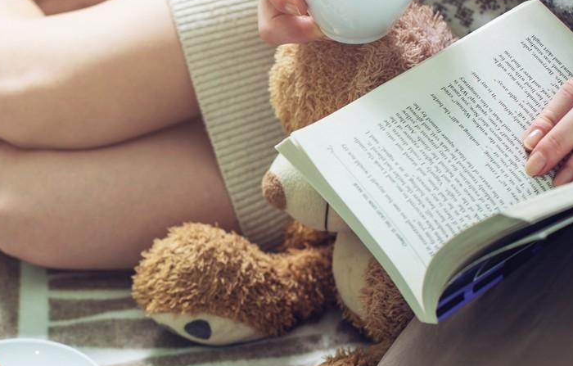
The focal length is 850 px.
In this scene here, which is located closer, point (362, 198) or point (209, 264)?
point (362, 198)

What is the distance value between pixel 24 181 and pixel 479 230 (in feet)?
1.71

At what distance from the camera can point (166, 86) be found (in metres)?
0.86

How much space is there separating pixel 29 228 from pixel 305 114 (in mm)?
333

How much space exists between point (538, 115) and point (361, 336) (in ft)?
1.01

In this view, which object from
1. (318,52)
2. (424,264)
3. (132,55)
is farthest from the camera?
(132,55)

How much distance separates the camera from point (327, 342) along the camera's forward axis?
848 millimetres

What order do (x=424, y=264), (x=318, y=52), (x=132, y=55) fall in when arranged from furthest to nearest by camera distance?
(x=132, y=55), (x=318, y=52), (x=424, y=264)

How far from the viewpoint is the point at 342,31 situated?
0.65 m

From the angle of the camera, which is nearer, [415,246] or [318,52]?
[415,246]

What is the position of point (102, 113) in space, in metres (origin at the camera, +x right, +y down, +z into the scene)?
(-0.19, -0.07, 0.86)

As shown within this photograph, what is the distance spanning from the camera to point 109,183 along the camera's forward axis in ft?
2.87

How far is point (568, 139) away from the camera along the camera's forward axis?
0.61 metres

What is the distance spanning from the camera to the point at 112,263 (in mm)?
904

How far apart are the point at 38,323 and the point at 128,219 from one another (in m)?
0.14

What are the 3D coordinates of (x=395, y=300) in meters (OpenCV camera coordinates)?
(0.09, 0.10, 0.72)

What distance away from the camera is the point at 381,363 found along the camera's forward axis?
0.69 m

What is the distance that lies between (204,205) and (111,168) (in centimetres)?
10

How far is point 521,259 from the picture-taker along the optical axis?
0.64m

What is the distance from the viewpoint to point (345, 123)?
2.06 feet

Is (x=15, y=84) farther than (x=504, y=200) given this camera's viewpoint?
Yes

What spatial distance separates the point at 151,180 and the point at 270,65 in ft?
0.56

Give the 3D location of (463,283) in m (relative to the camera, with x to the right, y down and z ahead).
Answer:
(0.12, 0.07, 0.59)
